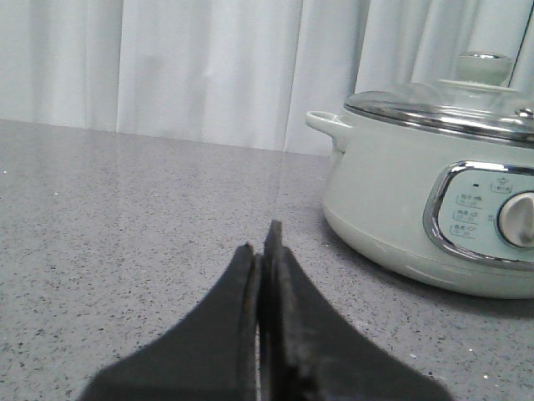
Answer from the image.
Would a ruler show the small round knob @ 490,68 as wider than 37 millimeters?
No
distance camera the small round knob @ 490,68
0.365 meters
